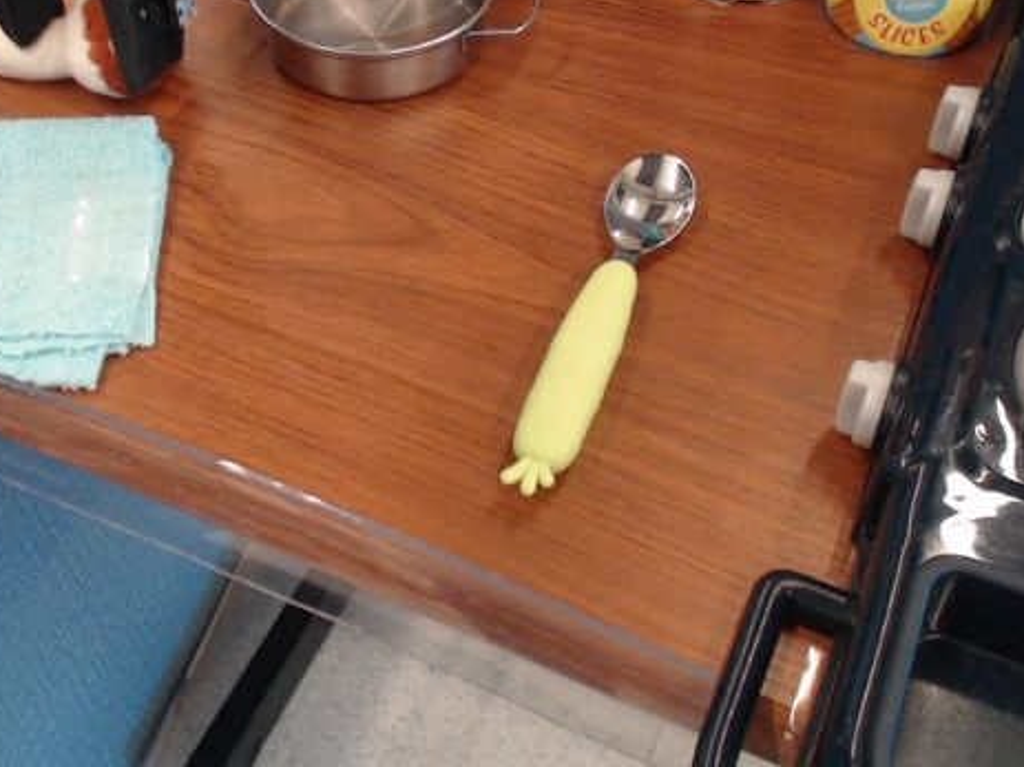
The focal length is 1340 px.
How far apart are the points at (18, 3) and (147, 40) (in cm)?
6.8
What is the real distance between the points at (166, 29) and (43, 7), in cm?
5.9
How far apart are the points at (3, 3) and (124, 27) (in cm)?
6.2
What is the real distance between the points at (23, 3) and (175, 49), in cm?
6.2
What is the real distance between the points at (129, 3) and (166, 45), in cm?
4.3
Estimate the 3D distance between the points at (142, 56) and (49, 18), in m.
0.069
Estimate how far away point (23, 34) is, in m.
0.523
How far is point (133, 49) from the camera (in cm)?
48.8
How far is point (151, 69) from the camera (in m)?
0.497
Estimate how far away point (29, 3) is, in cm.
52.0
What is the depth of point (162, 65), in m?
0.513
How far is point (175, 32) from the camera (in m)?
0.509
